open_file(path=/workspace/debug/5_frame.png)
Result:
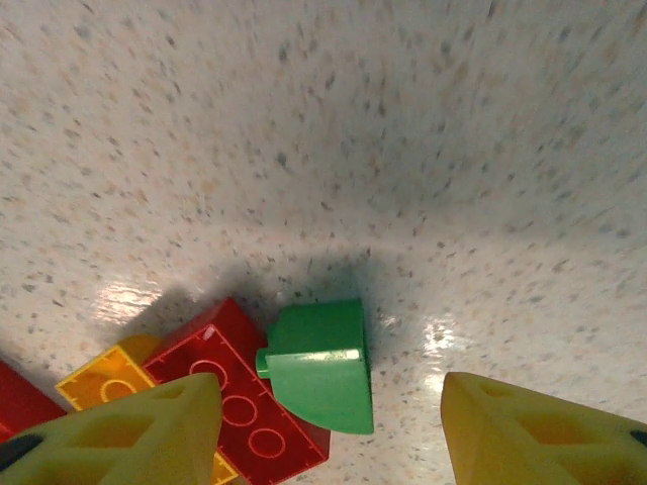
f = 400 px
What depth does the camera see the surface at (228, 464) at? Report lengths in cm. The surface at (228, 464) sits about 14.0 cm away.
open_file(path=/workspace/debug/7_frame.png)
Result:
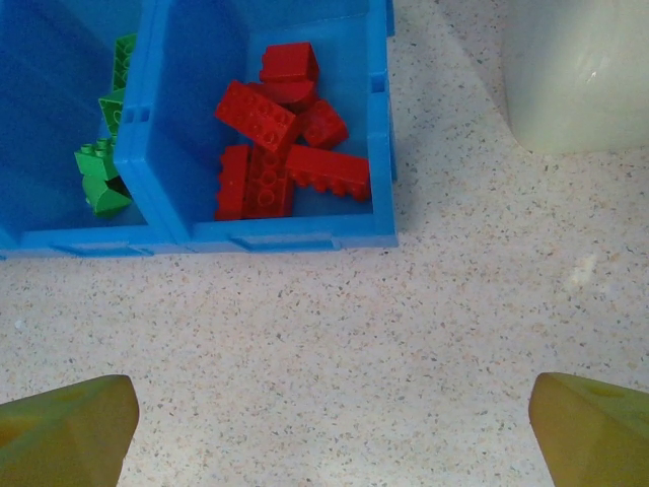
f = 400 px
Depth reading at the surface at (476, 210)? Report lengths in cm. 29.0 cm, roughly.
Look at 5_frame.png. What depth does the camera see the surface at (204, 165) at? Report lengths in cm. Maybe 13.0 cm.
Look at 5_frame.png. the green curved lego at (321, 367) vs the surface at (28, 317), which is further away The surface at (28, 317) lies farther out.
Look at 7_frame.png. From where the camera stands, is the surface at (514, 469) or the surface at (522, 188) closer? The nearer one is the surface at (514, 469).
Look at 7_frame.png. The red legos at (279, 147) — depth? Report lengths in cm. Roughly 29.6 cm from the viewpoint.
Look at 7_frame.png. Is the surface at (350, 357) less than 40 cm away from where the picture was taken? Yep.
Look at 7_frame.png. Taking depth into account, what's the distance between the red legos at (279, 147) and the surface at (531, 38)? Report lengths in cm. ~17.5 cm
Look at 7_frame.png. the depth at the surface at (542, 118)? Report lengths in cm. Approximately 25.1 cm.
